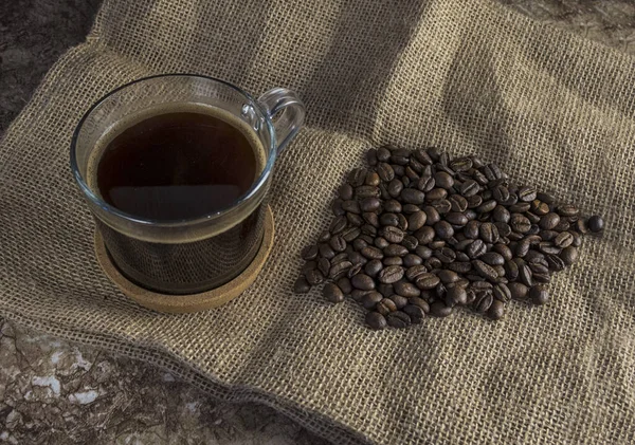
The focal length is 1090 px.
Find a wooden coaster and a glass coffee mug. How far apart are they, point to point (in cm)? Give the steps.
Wooden coaster: at (188, 299), depth ≈ 52.1 cm
Glass coffee mug: at (192, 235), depth ≈ 47.6 cm
Offset across the image ≈ 3.2 cm
Depth offset = 52.1 - 47.6 = 4.5 cm
Distance = sqrt(offset across the image^2 + depth offset^2) = sqrt(3.2^2 + 4.5^2) = 5.5 cm
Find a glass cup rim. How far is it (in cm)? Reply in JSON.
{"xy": [179, 221], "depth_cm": 46.2}
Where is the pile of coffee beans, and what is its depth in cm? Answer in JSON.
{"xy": [440, 239], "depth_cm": 55.1}
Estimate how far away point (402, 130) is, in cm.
60.7
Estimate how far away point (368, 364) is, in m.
0.518
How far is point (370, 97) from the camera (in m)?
0.611
